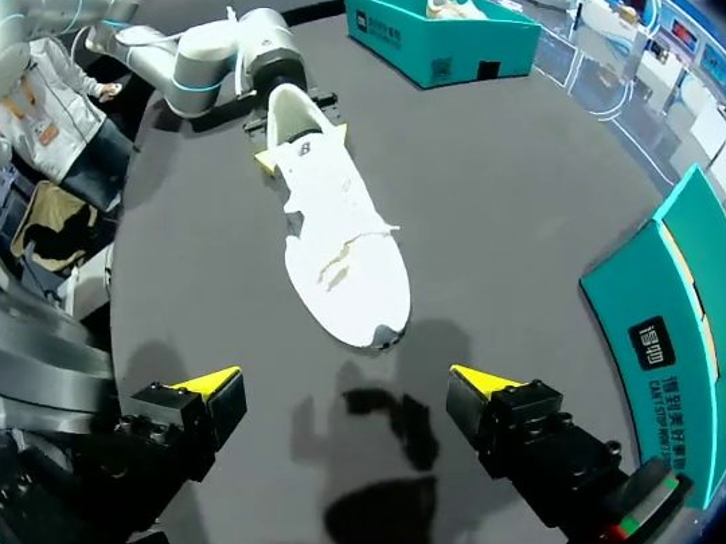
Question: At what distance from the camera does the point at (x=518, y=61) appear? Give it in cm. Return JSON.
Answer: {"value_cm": 40.3}

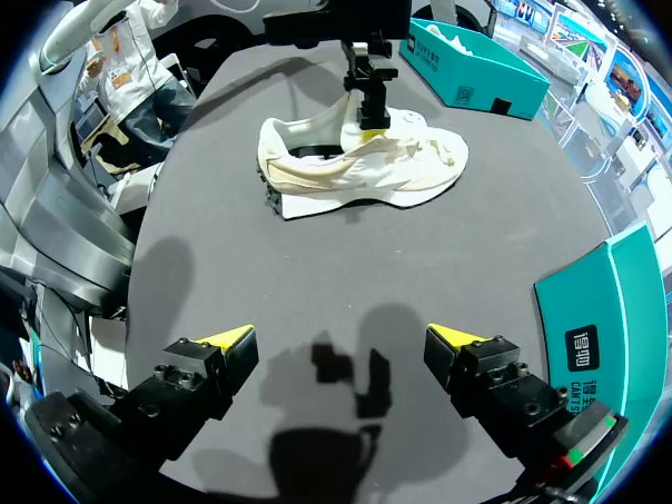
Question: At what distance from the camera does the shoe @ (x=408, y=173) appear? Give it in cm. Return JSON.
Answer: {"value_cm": 26.4}

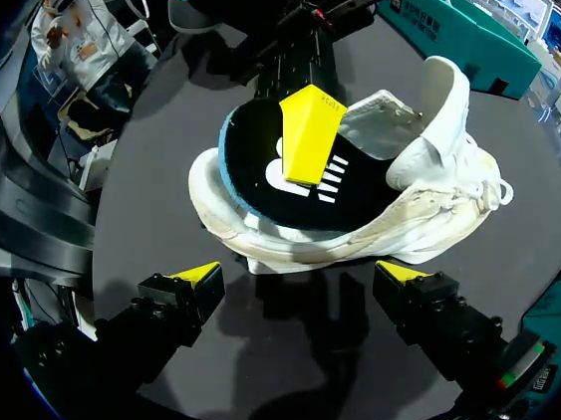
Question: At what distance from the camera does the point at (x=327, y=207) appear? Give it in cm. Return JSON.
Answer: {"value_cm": 10.0}

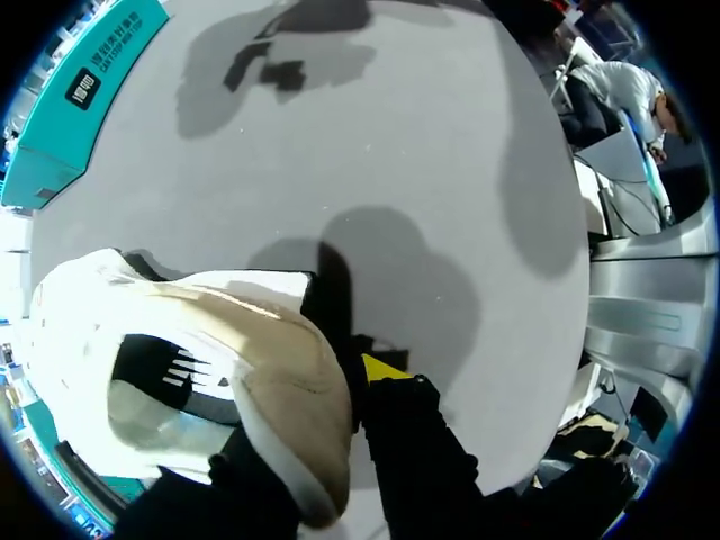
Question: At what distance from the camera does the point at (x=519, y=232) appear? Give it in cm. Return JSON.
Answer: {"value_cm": 16.0}

